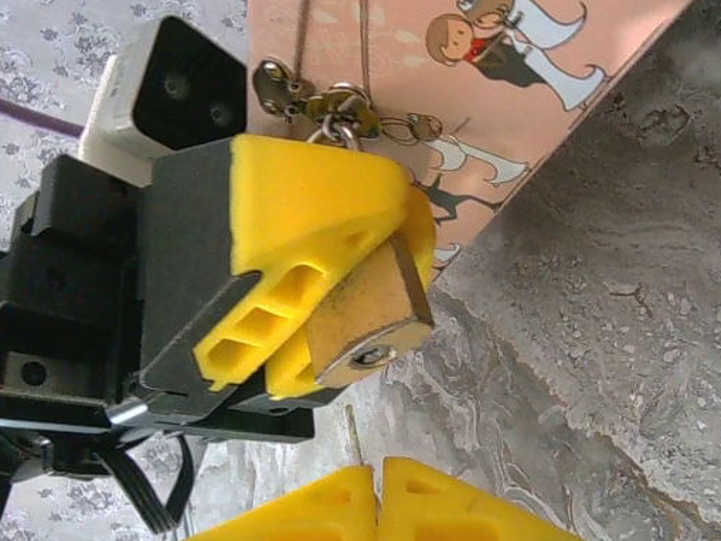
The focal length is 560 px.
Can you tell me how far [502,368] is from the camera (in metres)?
0.246

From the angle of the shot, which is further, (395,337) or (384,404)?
(384,404)

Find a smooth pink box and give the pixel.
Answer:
(395, 27)

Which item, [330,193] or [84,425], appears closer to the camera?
[330,193]

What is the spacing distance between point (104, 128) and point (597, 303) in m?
0.183

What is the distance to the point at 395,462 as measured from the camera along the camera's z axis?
0.089 metres

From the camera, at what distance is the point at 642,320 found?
19.1cm

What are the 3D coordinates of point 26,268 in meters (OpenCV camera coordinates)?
(-0.078, 0.000, 0.130)

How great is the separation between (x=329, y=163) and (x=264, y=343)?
0.145 ft

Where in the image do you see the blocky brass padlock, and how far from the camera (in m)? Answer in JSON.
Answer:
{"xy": [371, 313], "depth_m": 0.119}

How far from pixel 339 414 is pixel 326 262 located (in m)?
0.268

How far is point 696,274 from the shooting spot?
17.9cm

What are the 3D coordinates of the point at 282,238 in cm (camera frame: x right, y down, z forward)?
(-1.5, -0.6, 11.0)

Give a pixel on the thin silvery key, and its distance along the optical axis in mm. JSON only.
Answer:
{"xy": [353, 435], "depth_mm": 342}

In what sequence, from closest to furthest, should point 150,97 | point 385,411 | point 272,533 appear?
point 272,533
point 150,97
point 385,411

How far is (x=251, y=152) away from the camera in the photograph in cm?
11.9

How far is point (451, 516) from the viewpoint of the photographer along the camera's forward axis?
0.071 meters

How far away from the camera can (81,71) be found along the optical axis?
21.15 inches

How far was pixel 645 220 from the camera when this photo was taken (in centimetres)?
20.3

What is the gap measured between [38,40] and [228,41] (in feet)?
0.576
